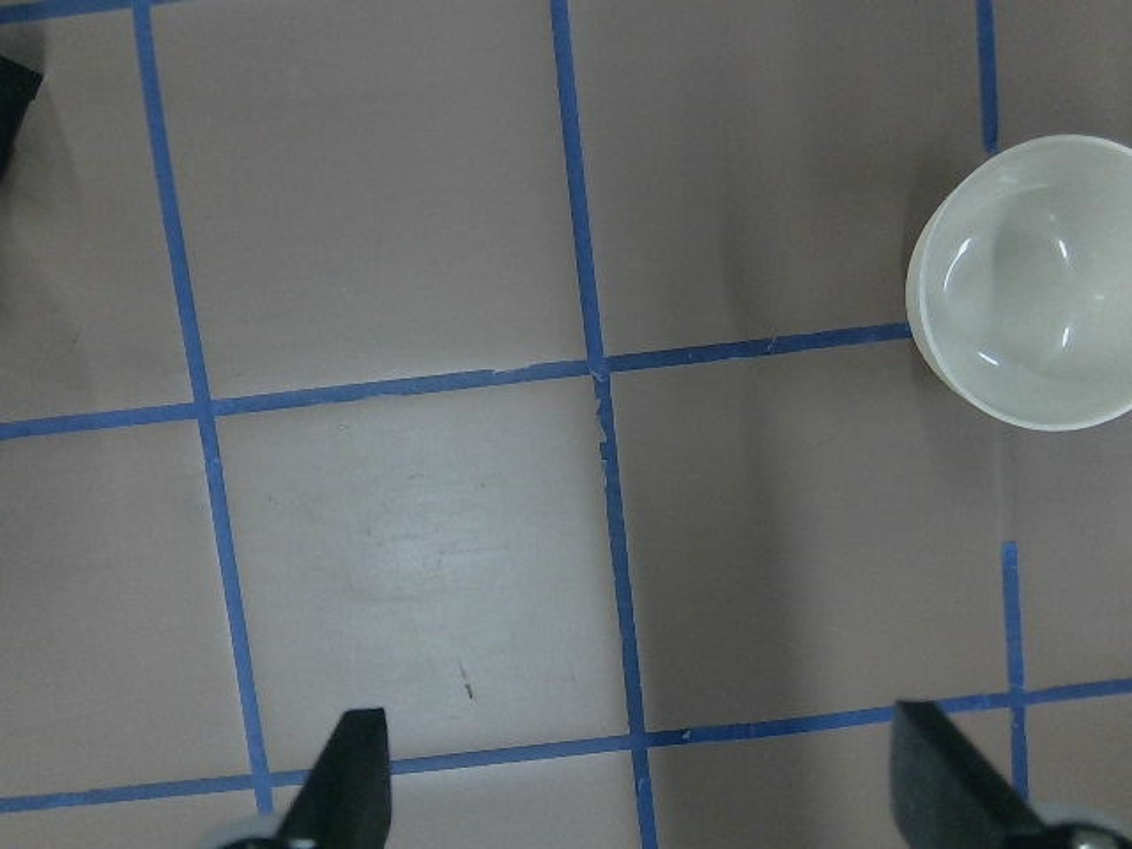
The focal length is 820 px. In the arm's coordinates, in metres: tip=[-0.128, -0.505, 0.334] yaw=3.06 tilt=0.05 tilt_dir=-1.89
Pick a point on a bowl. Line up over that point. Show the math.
Bowl: at (1019, 269)
Spot straight below the gripper: (589, 483)
Gap right in the picture: about 0.258 m
Gap up in the picture: about 0.124 m
Picture right, in the arm's axes = (cos(yaw), sin(yaw)) = (cos(3.06), sin(3.06)) = (-0.997, 0.082)
Picture up, in the arm's axes = (-sin(yaw), cos(yaw)) = (-0.082, -0.997)
Move = gap right * picture right + gap up * picture up = 0.258 * (-0.997, 0.082) + 0.124 * (-0.082, -0.997) = (-0.267, -0.102) m
New position = tip + move = (-0.128, -0.505) + (-0.267, -0.102) = (-0.395, -0.607) m
Length of the move = sqrt((-0.267)^2 + (-0.102)^2) = 0.286 m
Lined up to begin with (within 0.02 m)? 0.286 >= 0.02, so no
